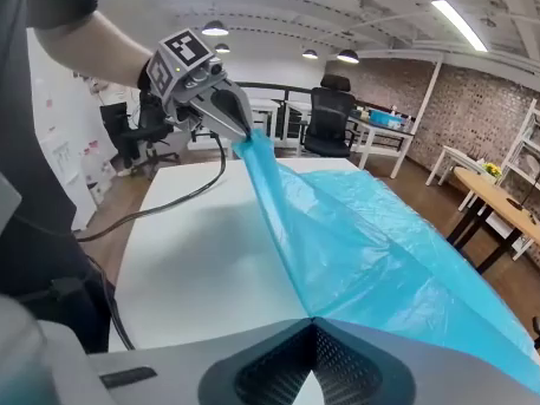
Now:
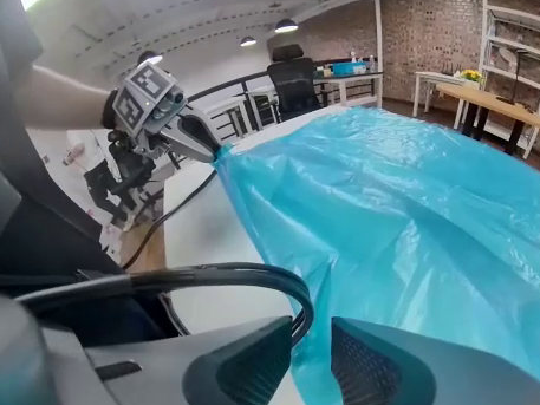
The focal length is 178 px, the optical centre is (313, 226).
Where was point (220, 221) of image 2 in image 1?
[179, 247]
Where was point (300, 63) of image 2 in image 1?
[344, 97]
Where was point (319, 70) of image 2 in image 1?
[358, 110]
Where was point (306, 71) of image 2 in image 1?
[346, 106]
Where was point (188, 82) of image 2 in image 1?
[240, 67]
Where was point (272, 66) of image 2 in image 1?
[317, 89]
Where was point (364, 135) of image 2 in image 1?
[354, 208]
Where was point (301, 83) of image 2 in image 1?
[337, 115]
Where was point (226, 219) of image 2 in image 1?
[185, 248]
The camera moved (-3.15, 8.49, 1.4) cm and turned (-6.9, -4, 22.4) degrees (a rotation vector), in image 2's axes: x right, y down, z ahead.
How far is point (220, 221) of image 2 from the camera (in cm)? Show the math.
Match in image 1: (179, 247)
Lens distortion: too large to triangulate
Estimated depth ≈ 24.4 cm
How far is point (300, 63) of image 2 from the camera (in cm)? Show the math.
Match in image 1: (344, 97)
Lens distortion: too large to triangulate
Estimated depth ≈ 155.6 cm
